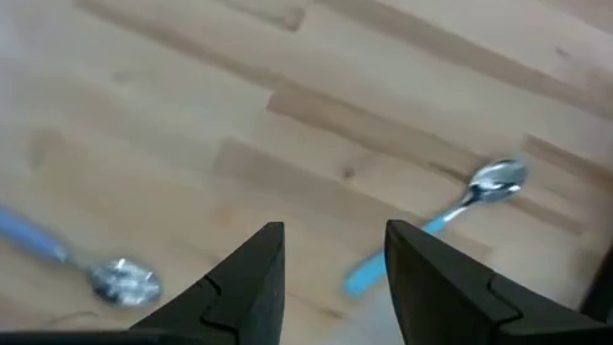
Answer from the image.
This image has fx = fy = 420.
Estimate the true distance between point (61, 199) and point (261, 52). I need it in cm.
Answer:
18.8
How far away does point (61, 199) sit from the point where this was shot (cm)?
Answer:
31.9
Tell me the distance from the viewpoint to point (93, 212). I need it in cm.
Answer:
32.1
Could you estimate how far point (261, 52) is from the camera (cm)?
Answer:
31.0
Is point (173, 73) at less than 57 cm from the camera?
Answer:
yes
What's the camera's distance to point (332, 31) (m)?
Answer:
0.309
